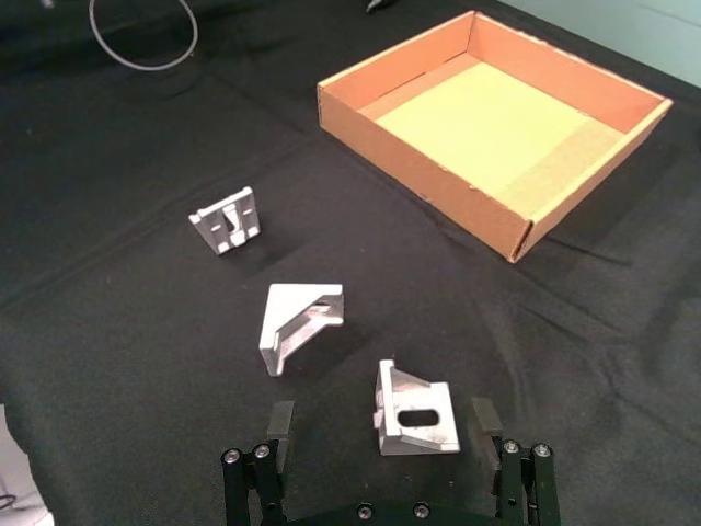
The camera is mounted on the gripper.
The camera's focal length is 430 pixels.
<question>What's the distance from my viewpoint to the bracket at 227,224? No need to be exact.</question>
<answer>It's roughly 11 inches from the lens.</answer>
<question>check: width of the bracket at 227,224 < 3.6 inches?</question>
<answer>yep</answer>
